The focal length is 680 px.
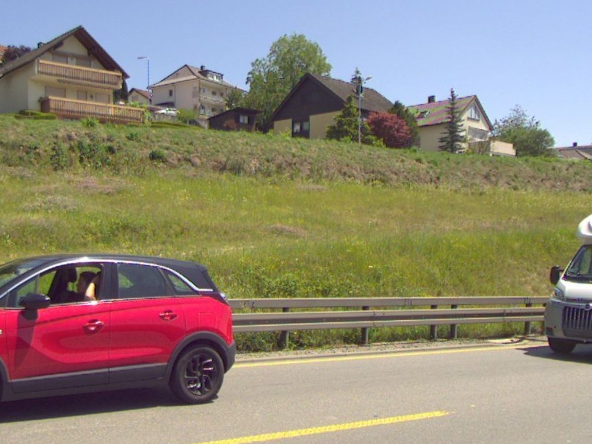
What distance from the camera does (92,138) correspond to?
3762cm

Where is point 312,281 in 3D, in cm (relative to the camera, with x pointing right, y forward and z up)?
(37, 1803, -148)

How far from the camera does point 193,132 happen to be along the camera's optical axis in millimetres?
44786

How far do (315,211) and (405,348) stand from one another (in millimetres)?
20534

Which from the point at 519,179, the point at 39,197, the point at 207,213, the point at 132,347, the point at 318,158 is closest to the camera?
the point at 132,347

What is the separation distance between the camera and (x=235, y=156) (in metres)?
43.7

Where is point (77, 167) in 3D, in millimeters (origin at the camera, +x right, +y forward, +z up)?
(-10858, 32826, 2675)

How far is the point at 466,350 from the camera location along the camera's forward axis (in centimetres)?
1267

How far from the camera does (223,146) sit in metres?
44.5

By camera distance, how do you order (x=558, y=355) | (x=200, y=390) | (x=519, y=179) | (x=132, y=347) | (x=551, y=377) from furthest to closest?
(x=519, y=179), (x=558, y=355), (x=551, y=377), (x=200, y=390), (x=132, y=347)

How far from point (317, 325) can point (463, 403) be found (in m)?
5.68

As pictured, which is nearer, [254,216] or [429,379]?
[429,379]

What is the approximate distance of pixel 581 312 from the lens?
13656mm

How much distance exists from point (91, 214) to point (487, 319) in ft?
45.1

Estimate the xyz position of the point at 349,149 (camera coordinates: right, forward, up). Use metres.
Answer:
(3.65, 51.44, 5.01)

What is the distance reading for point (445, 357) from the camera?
38.0ft

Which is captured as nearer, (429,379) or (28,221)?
(429,379)

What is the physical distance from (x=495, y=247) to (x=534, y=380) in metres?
17.3

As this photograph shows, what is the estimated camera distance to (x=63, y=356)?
6321mm

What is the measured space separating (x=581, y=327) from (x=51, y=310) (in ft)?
34.6

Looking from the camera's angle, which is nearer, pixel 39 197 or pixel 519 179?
pixel 39 197

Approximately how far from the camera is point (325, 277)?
18688 millimetres

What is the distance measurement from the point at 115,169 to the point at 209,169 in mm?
6070
